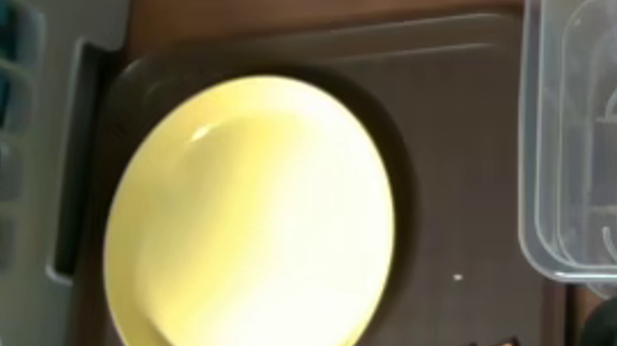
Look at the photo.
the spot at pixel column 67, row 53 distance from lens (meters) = 0.493
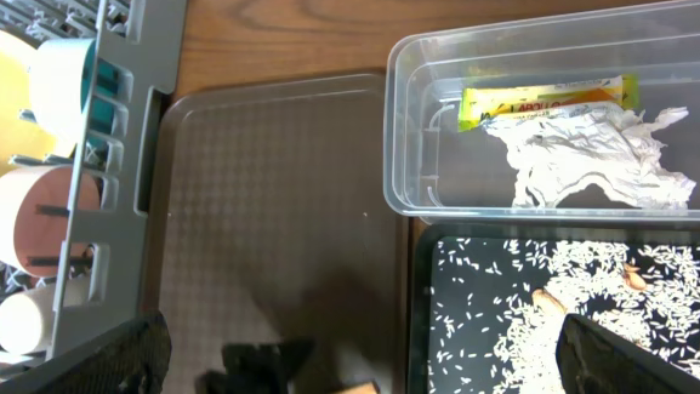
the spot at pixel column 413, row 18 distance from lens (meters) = 0.398
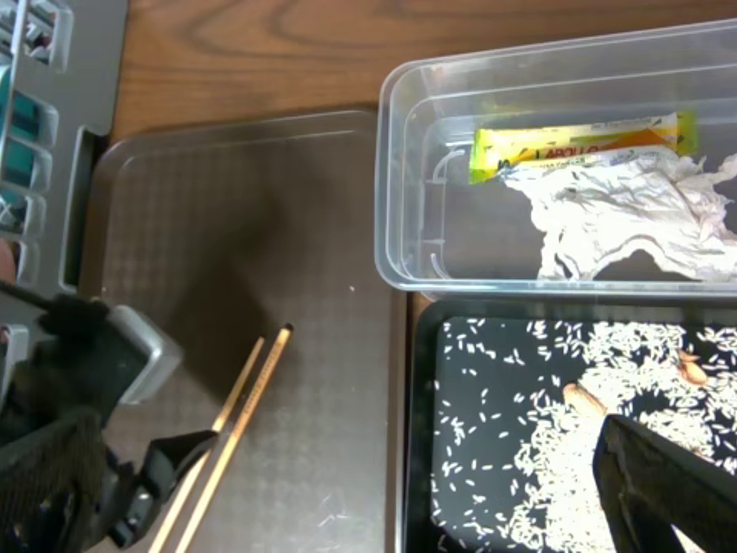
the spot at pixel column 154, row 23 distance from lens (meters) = 0.474
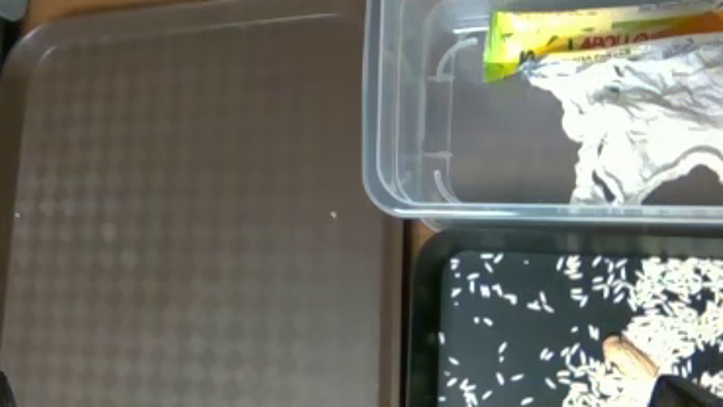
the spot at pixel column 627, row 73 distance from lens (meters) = 0.323
